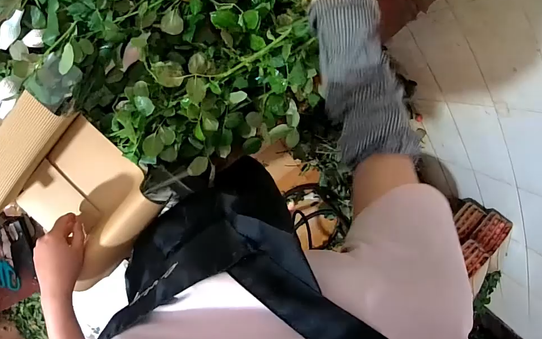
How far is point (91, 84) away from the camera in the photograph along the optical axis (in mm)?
520

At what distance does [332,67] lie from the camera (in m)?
0.426

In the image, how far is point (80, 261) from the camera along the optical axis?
437 mm

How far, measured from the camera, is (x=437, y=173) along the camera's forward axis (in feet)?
5.247

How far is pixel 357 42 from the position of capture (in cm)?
39.7

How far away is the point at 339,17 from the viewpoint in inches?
15.62

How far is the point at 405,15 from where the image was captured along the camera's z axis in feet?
2.172

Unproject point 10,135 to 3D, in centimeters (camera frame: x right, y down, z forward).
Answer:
(-36.2, -3.6, 38.3)

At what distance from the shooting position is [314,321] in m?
0.216

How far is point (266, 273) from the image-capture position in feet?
0.832

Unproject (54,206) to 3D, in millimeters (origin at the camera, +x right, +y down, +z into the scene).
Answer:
(-359, 77, 500)

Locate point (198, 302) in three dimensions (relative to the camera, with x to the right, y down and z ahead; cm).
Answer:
(-5.3, 11.0, 26.3)
